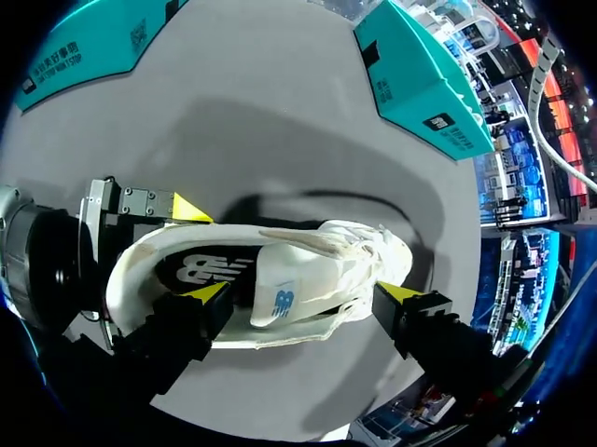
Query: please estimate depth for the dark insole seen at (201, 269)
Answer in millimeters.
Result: Depth: 133 mm.
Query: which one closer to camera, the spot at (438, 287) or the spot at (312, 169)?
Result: The spot at (312, 169) is closest.
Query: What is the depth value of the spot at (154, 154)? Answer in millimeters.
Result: I'd estimate 154 mm.
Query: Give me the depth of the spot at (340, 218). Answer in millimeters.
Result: The depth is 240 mm.
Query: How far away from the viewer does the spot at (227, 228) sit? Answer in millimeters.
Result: Depth: 102 mm.
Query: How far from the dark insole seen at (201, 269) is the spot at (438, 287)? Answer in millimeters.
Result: Approximately 452 mm.
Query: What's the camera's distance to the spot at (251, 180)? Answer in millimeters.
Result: That's 198 mm.
